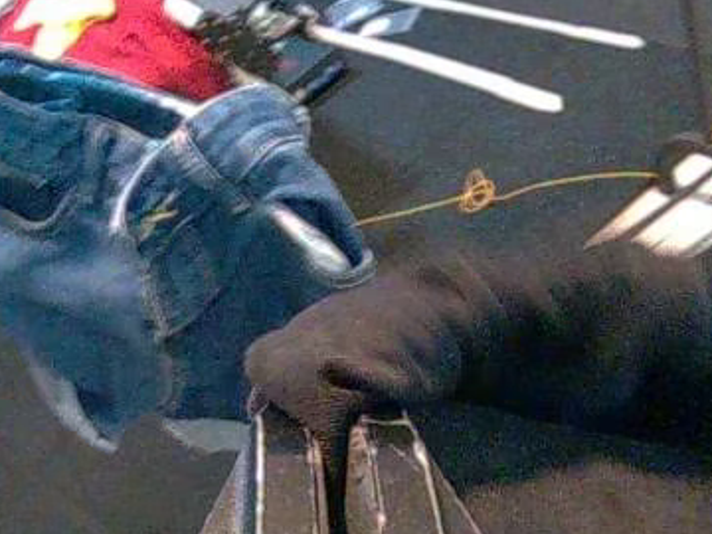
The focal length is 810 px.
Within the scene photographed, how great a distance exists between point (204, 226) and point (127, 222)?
3.7 centimetres

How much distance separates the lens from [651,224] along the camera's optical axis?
1.20m

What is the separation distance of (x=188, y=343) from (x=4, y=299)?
0.425ft

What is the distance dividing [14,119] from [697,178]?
105.7 cm

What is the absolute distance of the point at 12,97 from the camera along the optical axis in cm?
43.2

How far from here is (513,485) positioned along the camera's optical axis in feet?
0.40

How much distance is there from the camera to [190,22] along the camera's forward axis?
4.310ft

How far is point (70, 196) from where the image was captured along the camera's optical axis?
0.44m

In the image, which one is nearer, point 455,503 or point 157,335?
point 455,503

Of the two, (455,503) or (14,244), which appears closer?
(455,503)

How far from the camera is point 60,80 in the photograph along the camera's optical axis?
17.37 inches

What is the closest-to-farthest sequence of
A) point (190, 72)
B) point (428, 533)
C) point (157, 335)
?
point (428, 533) → point (157, 335) → point (190, 72)

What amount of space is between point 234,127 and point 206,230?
0.167 feet

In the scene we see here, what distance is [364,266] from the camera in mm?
384

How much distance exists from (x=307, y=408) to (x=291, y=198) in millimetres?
290

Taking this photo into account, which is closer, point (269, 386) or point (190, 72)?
point (269, 386)

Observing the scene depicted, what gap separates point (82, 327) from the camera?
449 mm

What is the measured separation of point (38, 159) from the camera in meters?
0.44

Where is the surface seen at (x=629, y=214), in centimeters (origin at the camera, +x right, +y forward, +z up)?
(39.8, 122.5, 7.5)

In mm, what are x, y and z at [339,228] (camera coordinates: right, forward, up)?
(-9, 381, 18)

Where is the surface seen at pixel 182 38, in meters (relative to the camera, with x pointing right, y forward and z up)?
(-0.291, 1.336, 0.382)

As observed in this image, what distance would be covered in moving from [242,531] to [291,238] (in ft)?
0.99

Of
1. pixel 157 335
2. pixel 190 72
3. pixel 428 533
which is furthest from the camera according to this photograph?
pixel 190 72
